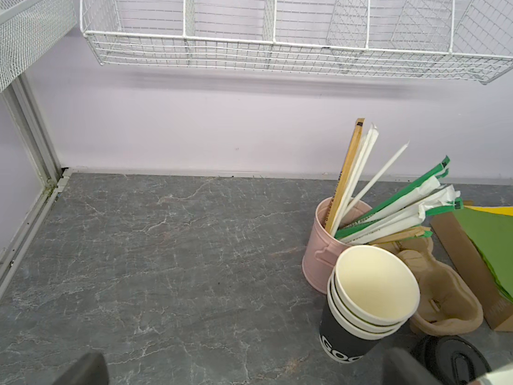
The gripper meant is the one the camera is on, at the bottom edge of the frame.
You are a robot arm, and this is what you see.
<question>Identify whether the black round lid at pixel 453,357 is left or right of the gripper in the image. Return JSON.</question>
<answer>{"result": "right"}</answer>
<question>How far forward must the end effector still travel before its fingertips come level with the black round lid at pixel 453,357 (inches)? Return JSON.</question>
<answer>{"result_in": 7.8}</answer>
